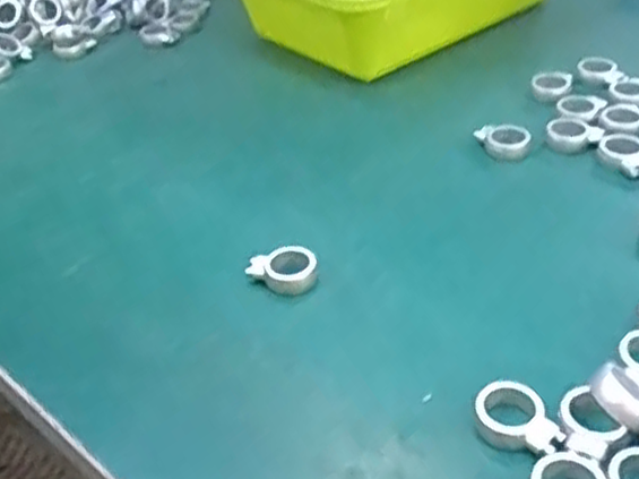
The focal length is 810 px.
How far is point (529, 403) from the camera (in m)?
0.300
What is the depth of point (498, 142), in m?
0.477
